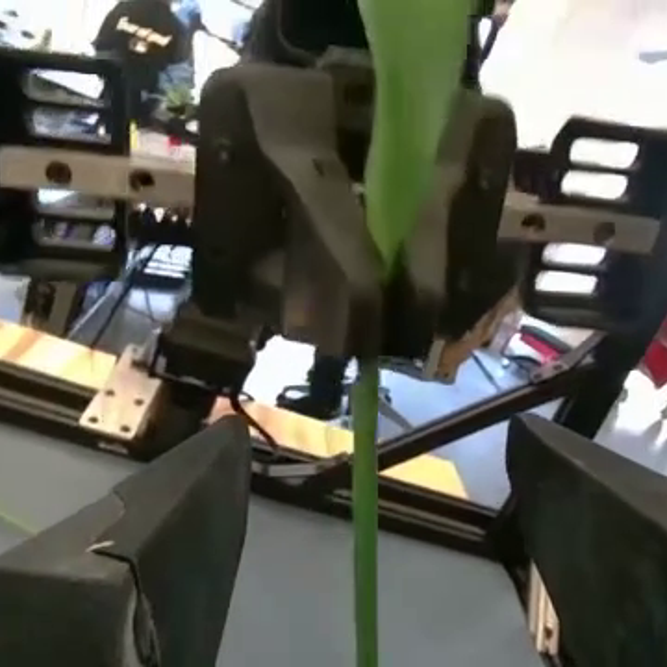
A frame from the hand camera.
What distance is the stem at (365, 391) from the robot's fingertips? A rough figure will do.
About 1 centimeter straight-line.

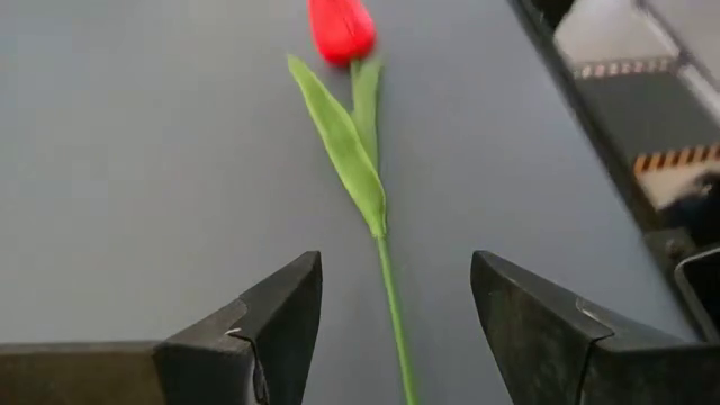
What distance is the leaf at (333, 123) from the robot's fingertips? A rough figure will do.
About 9 centimeters straight-line.

